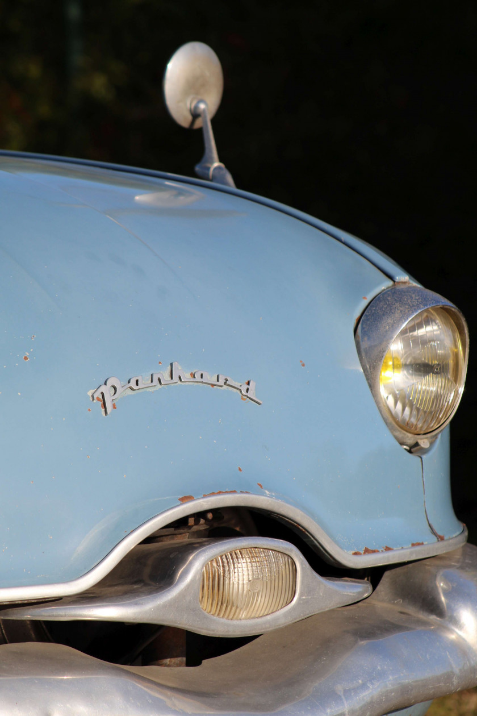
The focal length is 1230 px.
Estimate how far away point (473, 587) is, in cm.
150.6
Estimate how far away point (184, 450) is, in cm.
130.3
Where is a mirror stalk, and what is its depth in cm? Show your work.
Position in the image: (210, 152)
Endpoints: (197, 100), (218, 183)
Size in the image = √((218 - 197)² + (183 - 100)²) = 86 px
Real size ≈ 14.0 cm
Depth = focal length × real size / size in the image = 1230 × 14.0 / 86 = 200.2 cm
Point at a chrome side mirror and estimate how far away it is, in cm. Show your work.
Position in the image: (196, 101)
Endpoints: (187, 44), (214, 181)
Size in the image = √((214 - 187)² + (181 - 44)²) = 140 px
Real size ≈ 23.3 cm
Depth = focal length × real size / size in the image = 1230 × 23.3 / 140 = 204.7 cm
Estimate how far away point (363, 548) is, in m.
1.429
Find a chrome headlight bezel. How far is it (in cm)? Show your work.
Position in the image: (383, 337)
Endpoints: (399, 286), (403, 446)
Size in the image = √((403 - 399)² + (446 - 286)²) = 160 px
Real size ≈ 19.3 cm
Depth = focal length × real size / size in the image = 1230 × 19.3 / 160 = 148.4 cm
